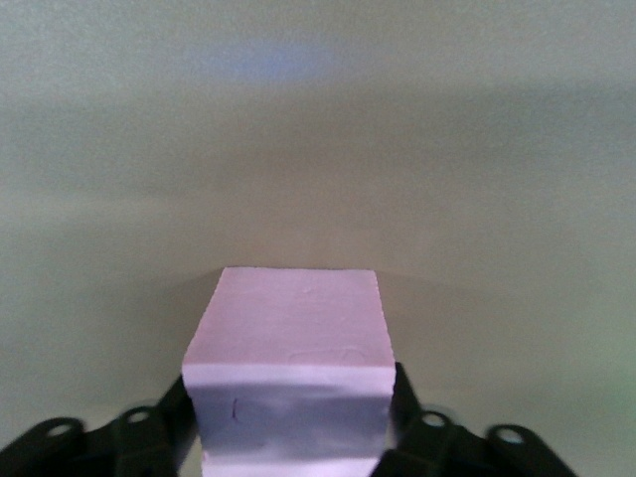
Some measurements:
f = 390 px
Q: Fingertips to the pink block at 288,348, what's the distance?
A: 2.3 inches
